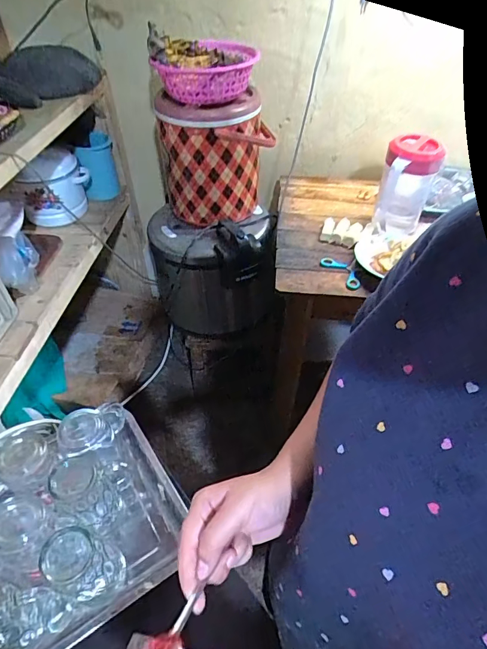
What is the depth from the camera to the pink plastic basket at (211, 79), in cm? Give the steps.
Edges: (163, 88), (259, 53)
True span across the line of sight ~ 26.2 cm
Apparent span = sqrt((259 - 163)**2 + (88 - 53)**2) = 102 px
Focal length ~ 410 px
Distance = focal length * true span / apparent span = 410 * 26.2 / 102 = 105.3 cm
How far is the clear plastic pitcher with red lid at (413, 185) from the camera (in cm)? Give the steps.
Edges: (420, 134), (397, 236)
True span across the line of sight ~ 25.6 cm
Apparent span = sqrt((420 - 397)**2 + (236 - 134)**2) = 105 px
Distance = focal length * true span / apparent span = 410 * 25.6 / 105 = 100.0 cm
